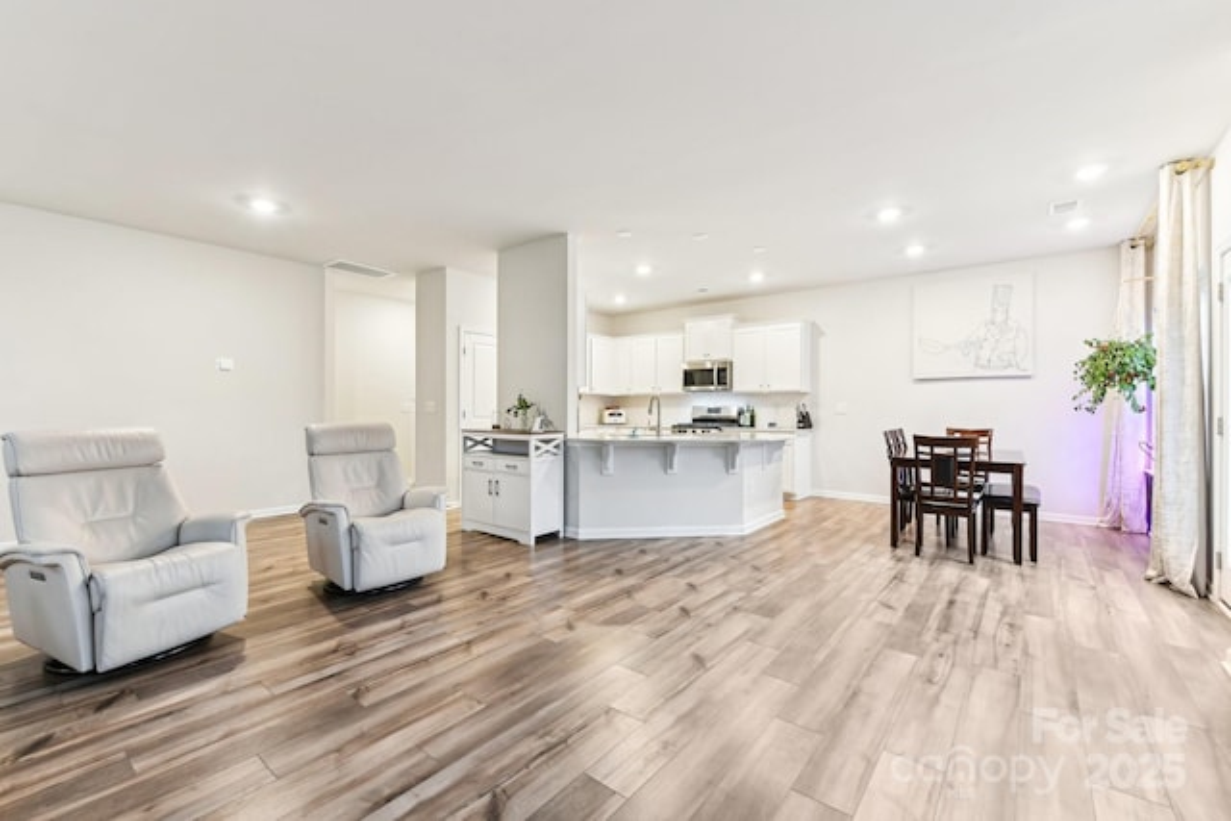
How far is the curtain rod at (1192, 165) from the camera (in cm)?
350.0
